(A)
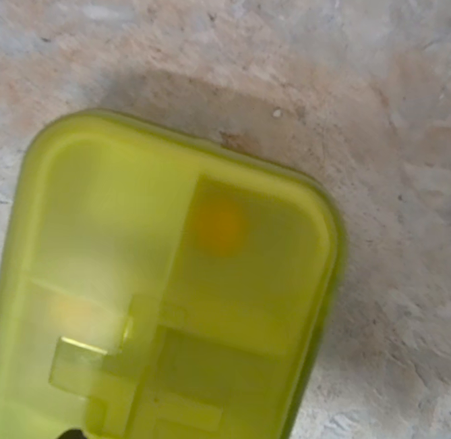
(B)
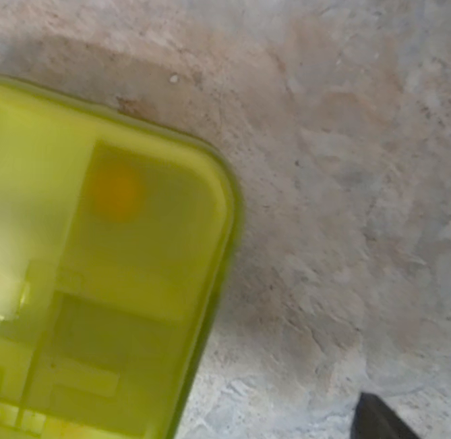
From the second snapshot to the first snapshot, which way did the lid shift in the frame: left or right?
right
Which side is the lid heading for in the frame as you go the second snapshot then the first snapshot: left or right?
right
